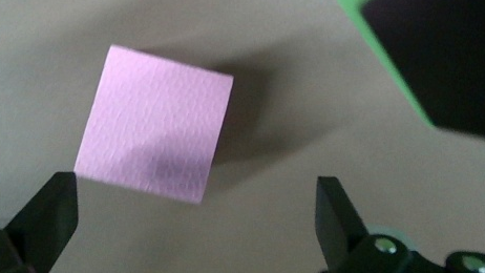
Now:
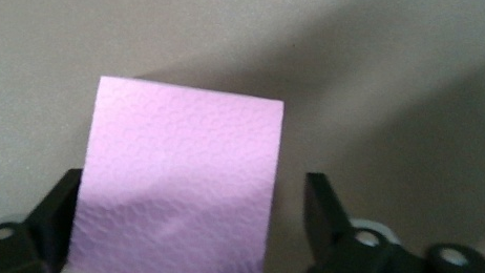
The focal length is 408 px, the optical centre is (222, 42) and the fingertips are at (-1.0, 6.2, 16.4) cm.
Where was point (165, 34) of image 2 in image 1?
[159, 20]
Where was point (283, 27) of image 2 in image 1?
[249, 25]
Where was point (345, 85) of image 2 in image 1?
[291, 75]
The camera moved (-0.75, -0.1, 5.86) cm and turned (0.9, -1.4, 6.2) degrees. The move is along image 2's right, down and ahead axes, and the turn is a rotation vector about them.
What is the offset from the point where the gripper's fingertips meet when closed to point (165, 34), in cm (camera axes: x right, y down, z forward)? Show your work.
Match in image 1: (159, 20)
Lens distortion: small
Without the rotation = (159, 20) rotated by (-0.9, 1.4, -6.2) degrees = (168, 33)
Shift in x = 168 − 165 = 3 px, too small to triangulate
Estimated depth ≈ 18.9 cm
Right of the camera = (x − centre x) × depth ÷ focal length = (165 − 222) × 18.9 ÷ 408 = -2.6 cm
Down from the camera = (y − centre y) × depth ÷ focal length = (34 − 42) × 18.9 ÷ 408 = -0.4 cm
Offset = (right, down, depth) − fingertips = (-2.6, -0.4, 18.9) − (-1.0, 6.2, 16.4) = (-1.6, -6.6, 2.5) cm
Between the fingers? no
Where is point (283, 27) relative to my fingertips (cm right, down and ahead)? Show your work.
Match in image 1: (249, 25)
Lens distortion: small
Without the rotation = (249, 25) rotated by (-0.9, 1.4, -6.2) degrees = (257, 28)
Shift in x = 257 − 283 = -26 px
Pixels from centre = 257 − 222 = 35 px
Depth = (focal length × move right − pixels from centre × move ahead) ÷ shift = (408 × (-0.75) − 35 × 5.86) ÷ (-26) = (-306 − 205.1) ÷ (-26) = -511.1 ÷ (-26) = 19.7 cm
Right of the camera = (x − centre x) × depth ÷ focal length = (283 − 222) × 19.7 ÷ 408 = 2.9 cm
Down from the camera = (y − centre y) × depth ÷ focal length = (27 − 42) × 19.7 ÷ 408 = -0.7 cm
Offset = (right, down, depth) − fingertips = (2.9, -0.7, 19.7) − (-1.0, 6.2, 16.4) = (3.9, -6.9, 3.3) cm
Between the fingers? no
